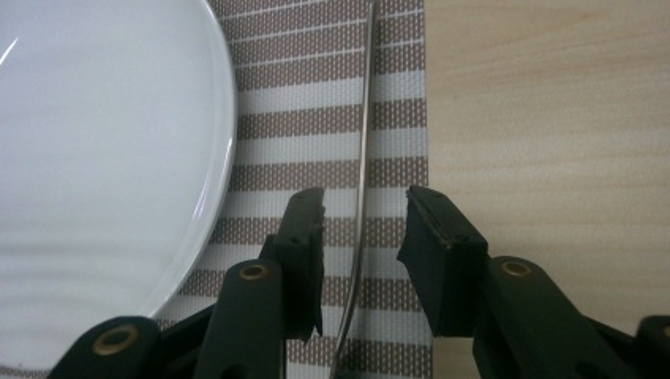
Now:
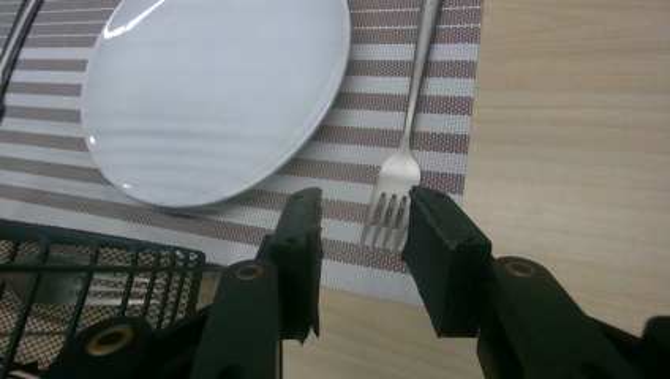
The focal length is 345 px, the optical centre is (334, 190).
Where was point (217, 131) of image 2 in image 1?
[91, 241]
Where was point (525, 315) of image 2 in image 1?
on the gripper
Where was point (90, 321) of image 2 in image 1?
out of view
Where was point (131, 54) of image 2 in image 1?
out of view
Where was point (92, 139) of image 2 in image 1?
out of view
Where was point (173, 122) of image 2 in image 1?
[35, 231]
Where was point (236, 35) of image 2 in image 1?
[95, 97]
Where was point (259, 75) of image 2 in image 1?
[132, 153]
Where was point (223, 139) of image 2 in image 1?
[100, 252]
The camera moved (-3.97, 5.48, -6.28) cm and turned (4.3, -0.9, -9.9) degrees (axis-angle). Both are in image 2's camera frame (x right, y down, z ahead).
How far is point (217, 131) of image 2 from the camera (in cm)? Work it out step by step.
Same point in image 1: (91, 241)
Lens distortion: small
Corrected for the turn = (91, 241) rotated by (-4.3, 0.9, 9.9) degrees = (89, 225)
Parallax in x = 89 - 217 = -128 px
Pixels from centre = 89 - 334 = -245 px
Depth = (focal length * move right - pixels from centre * move ahead) / parallax = (345 * (-3.97) - (-245) * (-6.28)) / (-128) = (-1369.65 - 1538.6) / (-128) = -2908.25 / (-128) = 22.7 cm
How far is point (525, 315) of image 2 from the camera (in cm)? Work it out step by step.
Same point in image 1: it moves with the camera, so can't triangulate
Estimated depth ≈ 5.8 cm
